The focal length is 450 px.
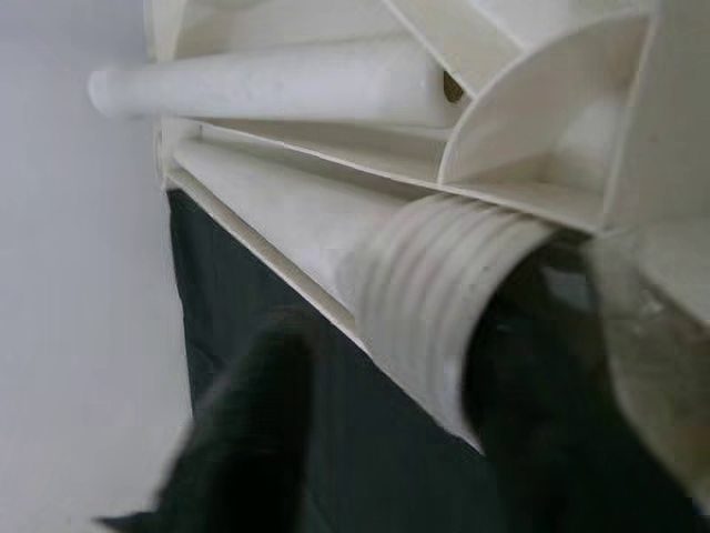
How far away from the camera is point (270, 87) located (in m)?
0.157

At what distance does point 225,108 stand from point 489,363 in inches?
6.51

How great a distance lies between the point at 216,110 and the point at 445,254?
0.529ft

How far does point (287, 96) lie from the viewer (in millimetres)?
151

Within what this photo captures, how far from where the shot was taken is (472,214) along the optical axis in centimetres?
8.1

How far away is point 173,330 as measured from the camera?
66.3cm

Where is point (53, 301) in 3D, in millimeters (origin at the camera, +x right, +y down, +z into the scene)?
(-402, 47, 584)

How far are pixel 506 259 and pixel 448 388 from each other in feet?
0.078

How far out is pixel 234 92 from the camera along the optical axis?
0.585ft

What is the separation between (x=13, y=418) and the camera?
1.975 ft

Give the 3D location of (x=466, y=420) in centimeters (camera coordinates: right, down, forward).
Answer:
(1.8, 2.6, 7.7)

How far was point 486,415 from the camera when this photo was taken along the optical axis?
71 millimetres

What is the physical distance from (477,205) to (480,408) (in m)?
0.036

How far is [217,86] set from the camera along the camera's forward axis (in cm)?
18.8

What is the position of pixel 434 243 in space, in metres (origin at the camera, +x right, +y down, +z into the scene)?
(0.013, -0.004, 0.080)

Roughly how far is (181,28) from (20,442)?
0.620 meters

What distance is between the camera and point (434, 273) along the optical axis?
0.257ft
